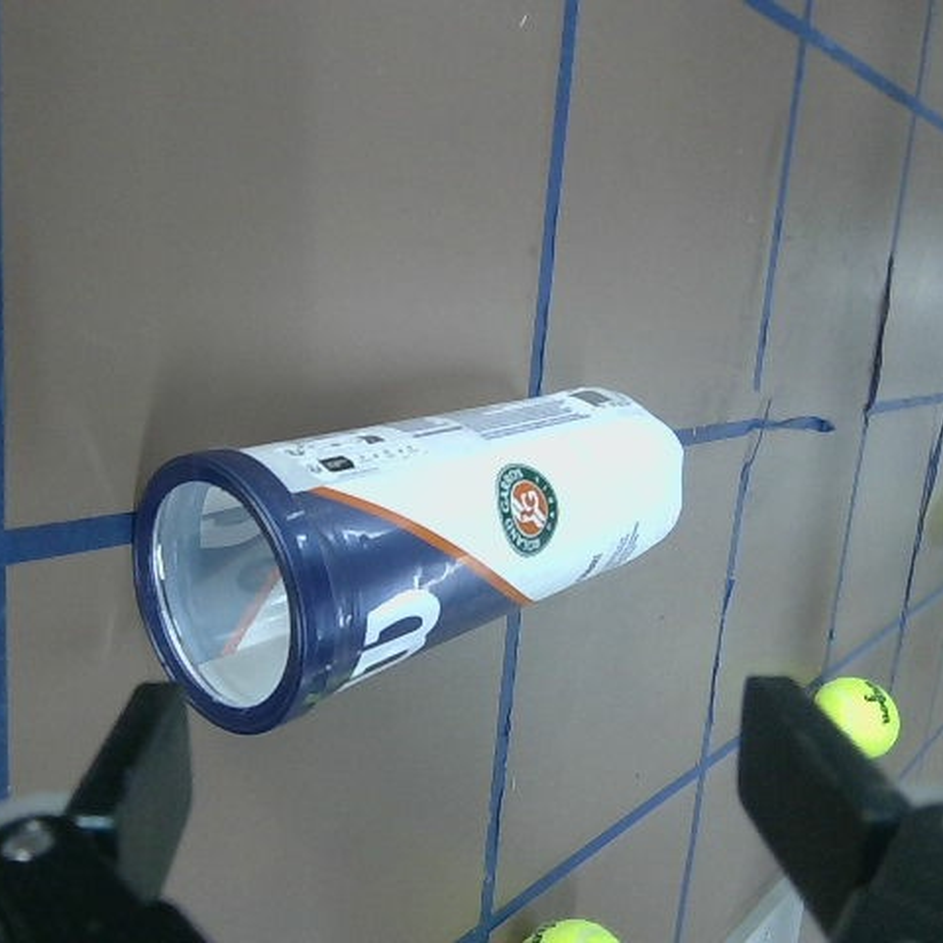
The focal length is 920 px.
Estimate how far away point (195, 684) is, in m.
0.263
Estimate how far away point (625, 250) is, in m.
0.439
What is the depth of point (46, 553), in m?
0.252
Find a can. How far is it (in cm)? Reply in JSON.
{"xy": [299, 564], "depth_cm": 22.7}
